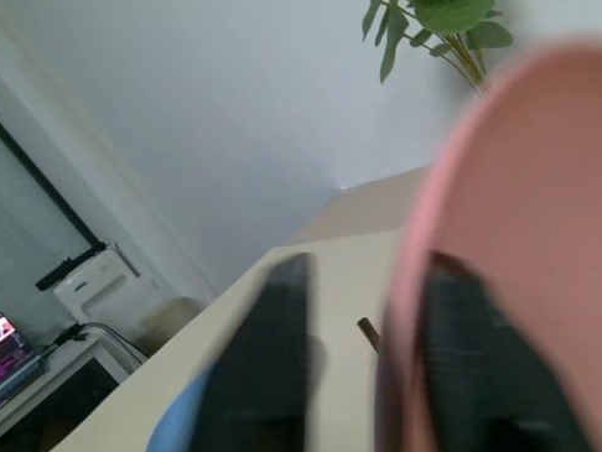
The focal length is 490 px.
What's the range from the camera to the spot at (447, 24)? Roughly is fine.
~0.54 meters
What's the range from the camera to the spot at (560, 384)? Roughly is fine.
~0.07 meters
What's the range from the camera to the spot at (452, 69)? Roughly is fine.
~0.69 meters
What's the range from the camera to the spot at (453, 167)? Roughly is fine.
~0.10 meters
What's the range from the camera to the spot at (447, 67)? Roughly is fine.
~0.70 meters
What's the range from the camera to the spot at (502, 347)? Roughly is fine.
~0.07 meters
